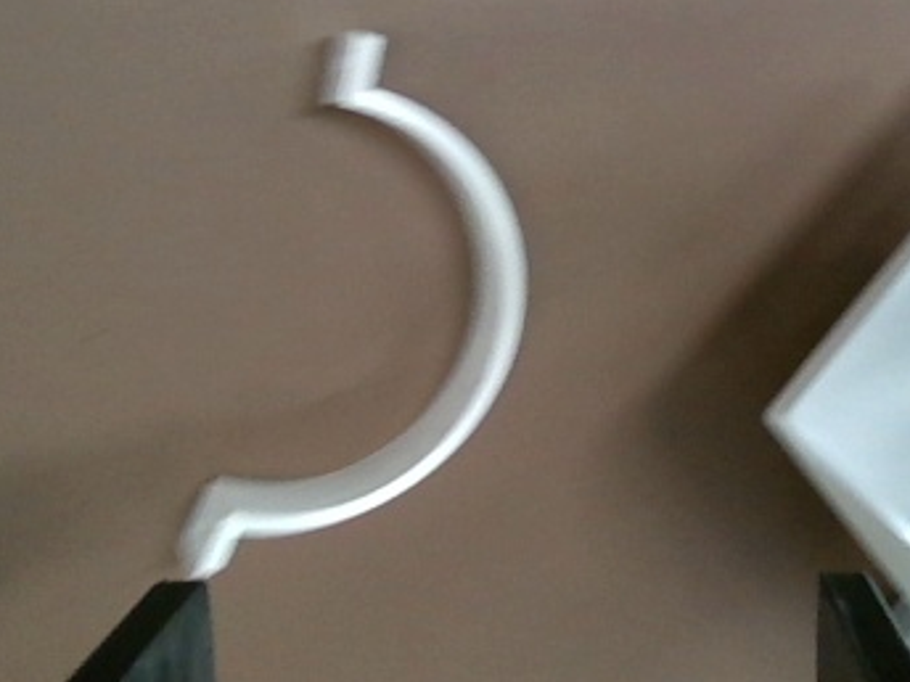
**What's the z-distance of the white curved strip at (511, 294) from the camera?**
39.8 cm.

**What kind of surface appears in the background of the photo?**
A plain brown surface

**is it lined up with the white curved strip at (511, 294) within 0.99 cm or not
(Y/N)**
N.

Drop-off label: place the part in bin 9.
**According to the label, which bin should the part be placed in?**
The part should be placed in bin 9.

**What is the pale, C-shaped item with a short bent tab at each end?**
It is a thin curved strip that looks like a bracket or clip.

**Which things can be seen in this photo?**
A curved strip, a white-topped angular object, gripper tips

